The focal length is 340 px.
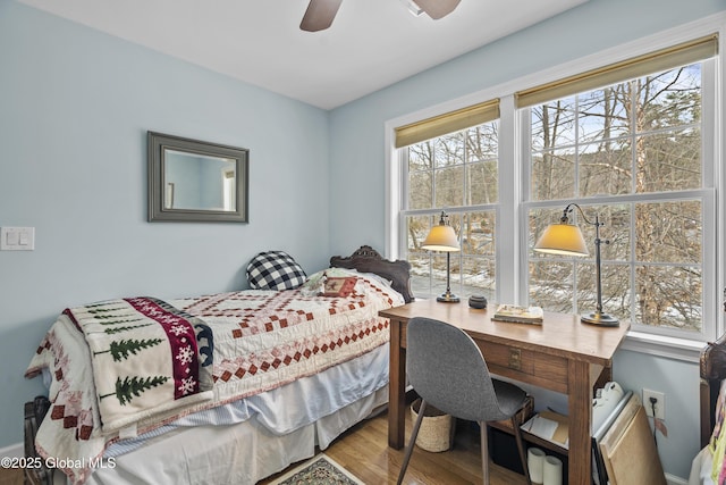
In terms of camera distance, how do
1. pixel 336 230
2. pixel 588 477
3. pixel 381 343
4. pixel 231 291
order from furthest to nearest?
pixel 336 230 > pixel 231 291 > pixel 381 343 > pixel 588 477

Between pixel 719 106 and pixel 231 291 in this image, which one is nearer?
pixel 719 106

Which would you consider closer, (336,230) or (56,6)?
(56,6)

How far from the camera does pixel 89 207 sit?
7.23 ft

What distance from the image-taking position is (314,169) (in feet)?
11.5

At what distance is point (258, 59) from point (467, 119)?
1.64 meters

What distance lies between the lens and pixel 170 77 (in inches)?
100

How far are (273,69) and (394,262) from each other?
6.06 ft

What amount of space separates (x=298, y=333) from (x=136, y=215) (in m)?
1.46

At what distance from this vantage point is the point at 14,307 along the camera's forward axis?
77.2 inches

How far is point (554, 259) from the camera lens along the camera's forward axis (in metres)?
2.14

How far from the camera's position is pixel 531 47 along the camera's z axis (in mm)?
2180

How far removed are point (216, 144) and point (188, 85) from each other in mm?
462

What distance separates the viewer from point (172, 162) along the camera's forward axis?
256 cm

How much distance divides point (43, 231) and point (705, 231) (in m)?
3.60

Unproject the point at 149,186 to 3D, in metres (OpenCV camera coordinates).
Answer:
(-1.52, -0.40, 2.44)

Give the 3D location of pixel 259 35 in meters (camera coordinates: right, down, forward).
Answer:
(-0.69, -1.38, 2.28)

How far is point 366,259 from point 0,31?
8.95ft

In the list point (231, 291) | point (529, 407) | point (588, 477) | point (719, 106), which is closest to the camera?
point (588, 477)

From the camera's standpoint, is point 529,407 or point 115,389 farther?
point 529,407

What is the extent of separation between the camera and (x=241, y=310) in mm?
2105

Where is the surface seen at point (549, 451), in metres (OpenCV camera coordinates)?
(0.96, 1.07, 1.75)

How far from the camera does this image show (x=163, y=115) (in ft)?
8.25
